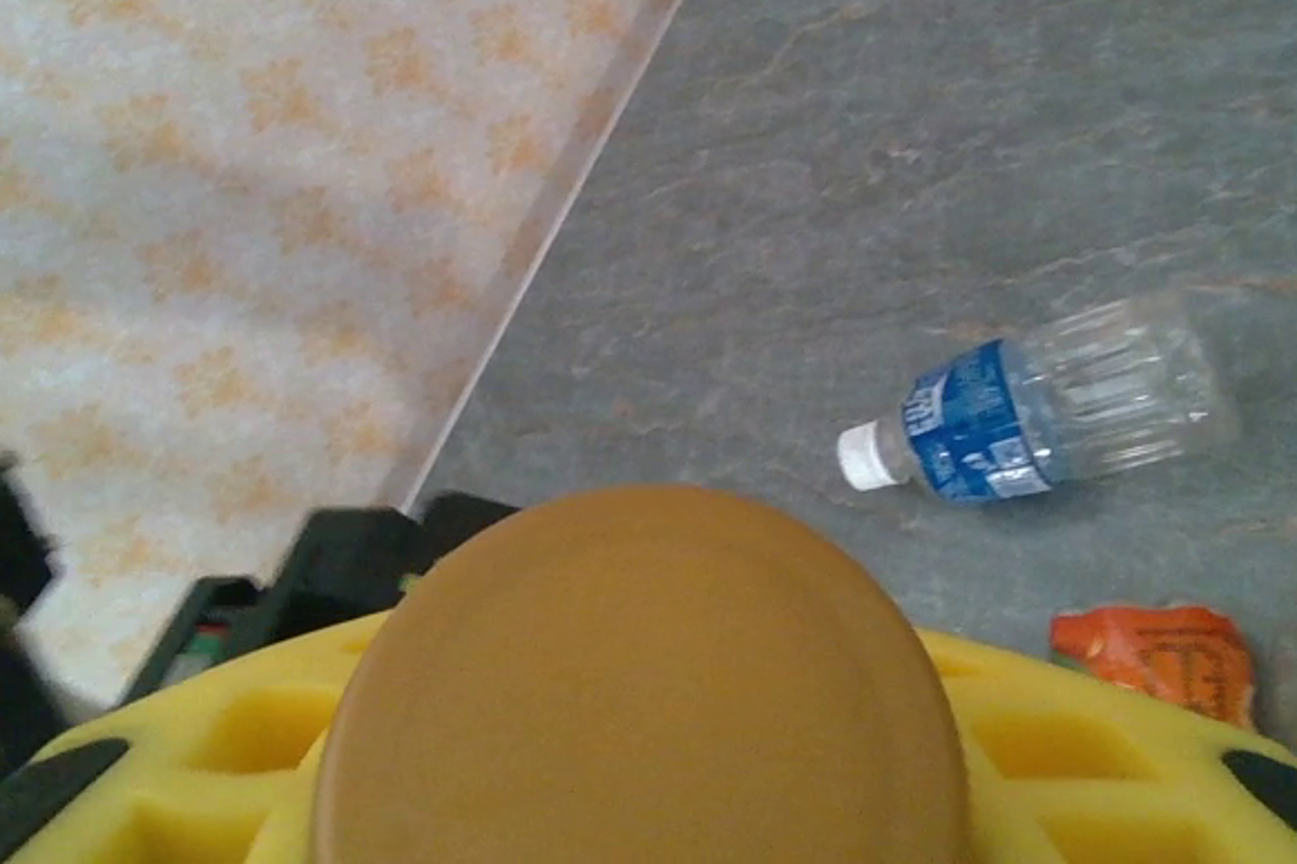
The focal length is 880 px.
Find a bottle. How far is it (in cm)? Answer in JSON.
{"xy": [1108, 389], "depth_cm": 33.5}
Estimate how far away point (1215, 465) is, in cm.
35.2
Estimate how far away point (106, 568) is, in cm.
64.9
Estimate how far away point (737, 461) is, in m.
0.51
